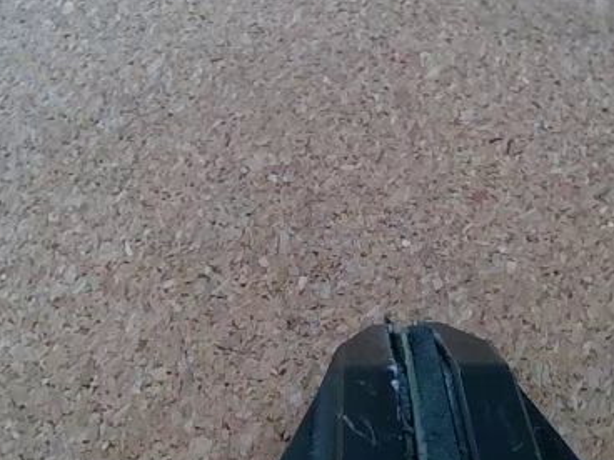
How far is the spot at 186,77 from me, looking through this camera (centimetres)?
about 15.0 cm
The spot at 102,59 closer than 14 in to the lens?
yep
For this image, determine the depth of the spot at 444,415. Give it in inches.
about 2.8 in
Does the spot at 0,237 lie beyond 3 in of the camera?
yep
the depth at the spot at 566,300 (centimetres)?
about 10.7 cm
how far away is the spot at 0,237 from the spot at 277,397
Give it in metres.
about 0.065 m
